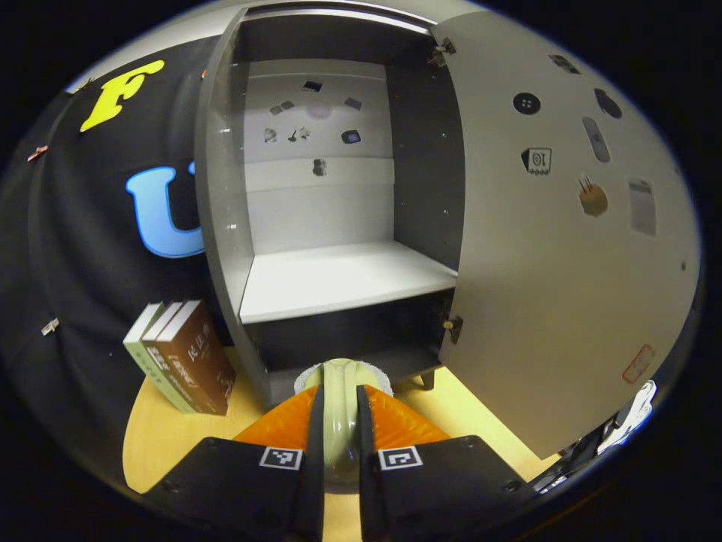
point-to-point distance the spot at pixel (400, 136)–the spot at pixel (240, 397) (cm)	82.4
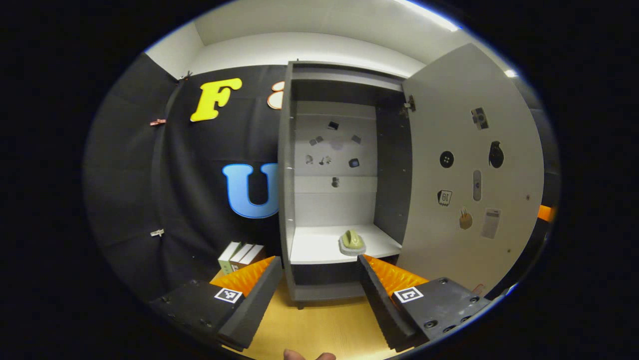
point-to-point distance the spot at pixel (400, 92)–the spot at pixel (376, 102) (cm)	17.7
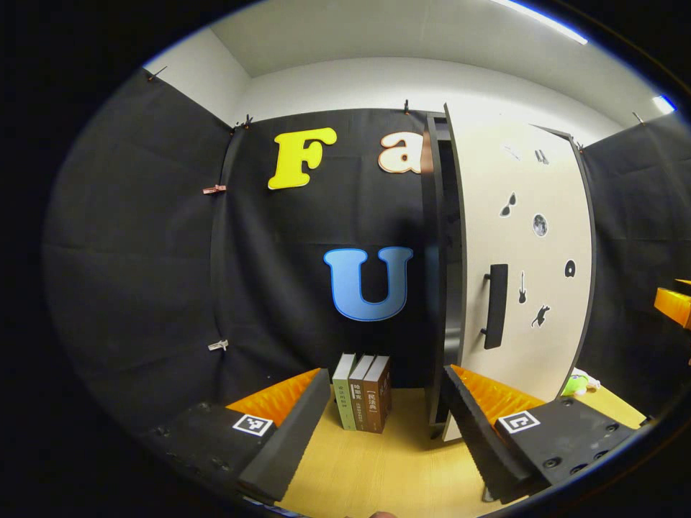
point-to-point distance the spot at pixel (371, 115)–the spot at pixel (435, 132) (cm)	64.7
